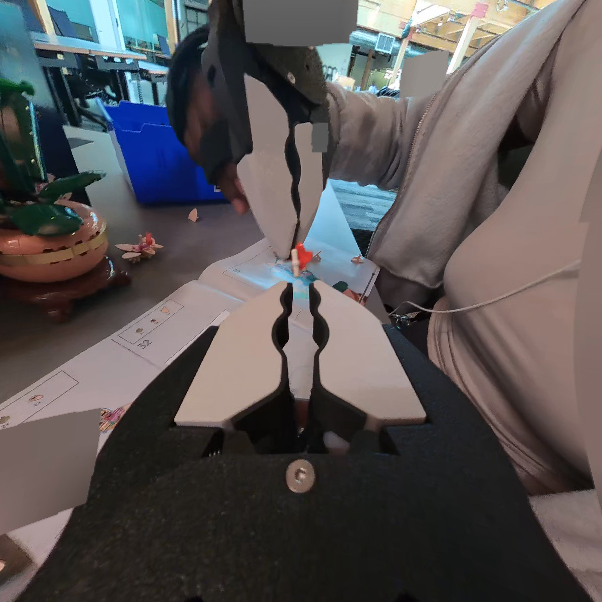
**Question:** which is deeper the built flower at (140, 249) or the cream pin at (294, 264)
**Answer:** In terms of distance to the camera, between the built flower at (140, 249) and the cream pin at (294, 264) the larger belongs to the built flower.

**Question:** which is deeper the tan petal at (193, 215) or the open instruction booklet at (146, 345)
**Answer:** In terms of distance to the camera, between the tan petal at (193, 215) and the open instruction booklet at (146, 345) the larger belongs to the tan petal.

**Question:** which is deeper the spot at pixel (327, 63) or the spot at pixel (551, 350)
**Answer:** In terms of distance to the camera, between the spot at pixel (327, 63) and the spot at pixel (551, 350) the larger belongs to the spot at pixel (327, 63).

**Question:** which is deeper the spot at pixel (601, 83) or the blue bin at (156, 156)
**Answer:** In terms of distance to the camera, between the spot at pixel (601, 83) and the blue bin at (156, 156) the larger belongs to the blue bin at (156, 156).

